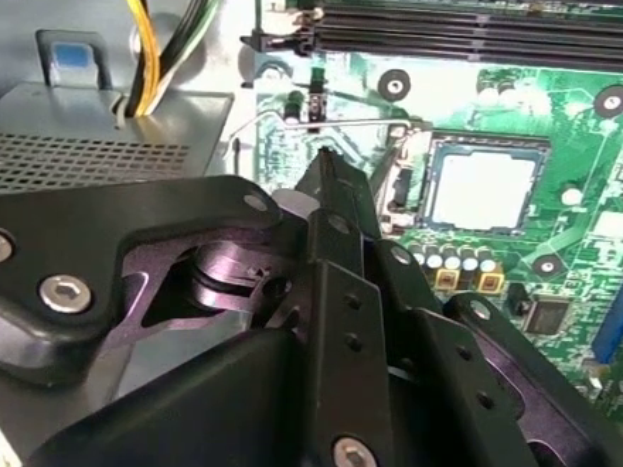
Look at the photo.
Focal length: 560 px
The camera sees the cpu at <482, 188> at a depth of 22 cm.
The depth gap between pixel <249, 268> and the farther pixel <446, 231> is 12 cm.
In this image, the depth of pixel <37, 99> is roughly 20 cm.
The camera is separated from pixel <528, 409> by 11 cm.
